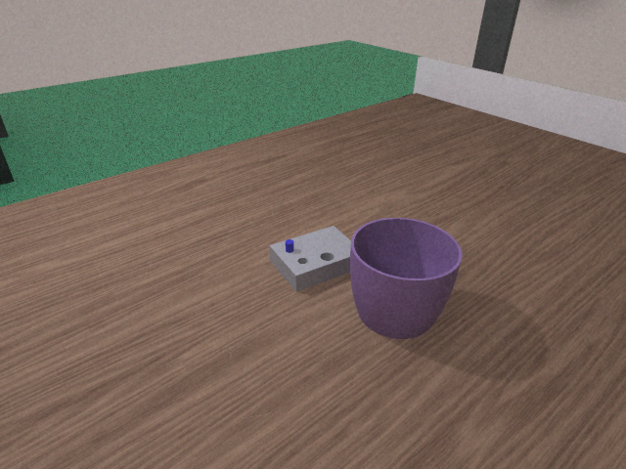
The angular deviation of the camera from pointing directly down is 57°.
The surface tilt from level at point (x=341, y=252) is 0°.
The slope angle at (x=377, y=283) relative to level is 88°.
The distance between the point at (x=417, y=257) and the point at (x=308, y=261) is 5.8 inches.
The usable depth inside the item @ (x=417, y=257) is 3.7 inches.
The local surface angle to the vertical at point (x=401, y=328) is 14°.
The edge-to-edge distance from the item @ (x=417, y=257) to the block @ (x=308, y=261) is 1.5 inches.
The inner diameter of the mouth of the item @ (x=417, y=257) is 4.8 inches.
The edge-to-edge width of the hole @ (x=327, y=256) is 0.8 inches.
